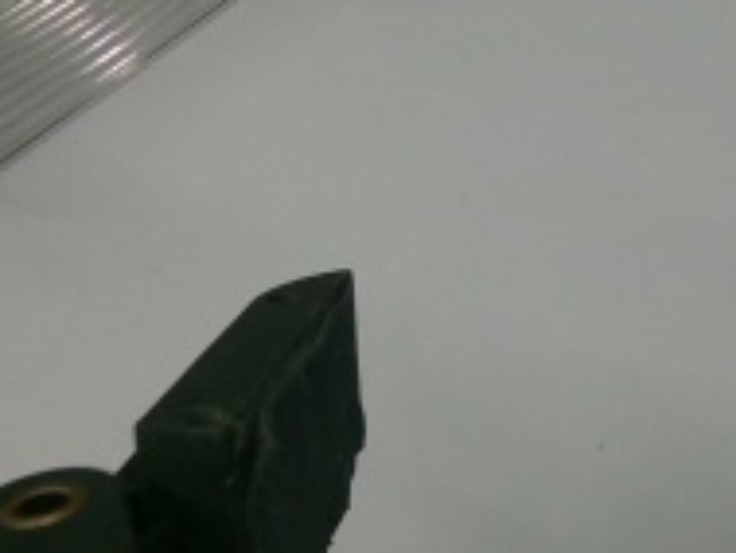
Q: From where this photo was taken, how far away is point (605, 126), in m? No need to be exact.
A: 0.25 m
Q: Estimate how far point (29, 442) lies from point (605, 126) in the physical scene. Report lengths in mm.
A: 179 mm
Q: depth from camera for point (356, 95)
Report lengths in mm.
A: 296 mm
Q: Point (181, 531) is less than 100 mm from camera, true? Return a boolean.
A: True
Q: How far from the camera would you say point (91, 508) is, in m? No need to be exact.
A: 0.07 m
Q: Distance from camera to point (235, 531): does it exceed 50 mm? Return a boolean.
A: True
